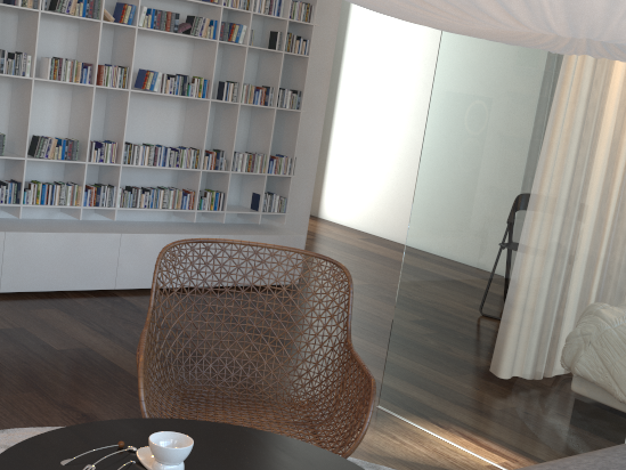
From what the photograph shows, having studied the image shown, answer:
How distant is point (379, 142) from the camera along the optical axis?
8882mm

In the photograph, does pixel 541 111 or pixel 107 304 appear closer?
pixel 541 111

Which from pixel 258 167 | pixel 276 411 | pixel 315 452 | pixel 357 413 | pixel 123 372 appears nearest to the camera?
pixel 315 452

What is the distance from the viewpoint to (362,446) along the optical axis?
3.69 metres

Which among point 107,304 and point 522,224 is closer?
point 522,224

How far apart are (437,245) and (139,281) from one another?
2.14 meters

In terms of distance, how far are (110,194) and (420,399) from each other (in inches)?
89.5

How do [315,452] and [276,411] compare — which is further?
[276,411]

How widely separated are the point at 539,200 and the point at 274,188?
2955 millimetres

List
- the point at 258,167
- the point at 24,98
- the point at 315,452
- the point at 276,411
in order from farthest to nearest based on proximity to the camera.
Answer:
the point at 258,167 → the point at 24,98 → the point at 276,411 → the point at 315,452

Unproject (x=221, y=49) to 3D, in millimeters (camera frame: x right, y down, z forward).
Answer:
(-532, -1081, 5953)

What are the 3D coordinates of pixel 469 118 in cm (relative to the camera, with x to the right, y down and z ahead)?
(59, -44, 382)

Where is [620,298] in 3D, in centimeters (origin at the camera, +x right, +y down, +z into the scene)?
(102, 21, 332)

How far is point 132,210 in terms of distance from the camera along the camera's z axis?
5.80m

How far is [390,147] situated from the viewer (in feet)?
28.8

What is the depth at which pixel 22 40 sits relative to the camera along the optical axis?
5105 mm

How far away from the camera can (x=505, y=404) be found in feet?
12.0

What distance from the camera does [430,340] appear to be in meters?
3.96

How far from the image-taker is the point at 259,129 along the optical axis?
241 inches

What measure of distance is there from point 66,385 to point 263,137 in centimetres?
258

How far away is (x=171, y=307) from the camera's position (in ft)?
11.1

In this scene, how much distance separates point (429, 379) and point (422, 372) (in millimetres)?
45

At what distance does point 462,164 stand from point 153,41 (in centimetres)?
246
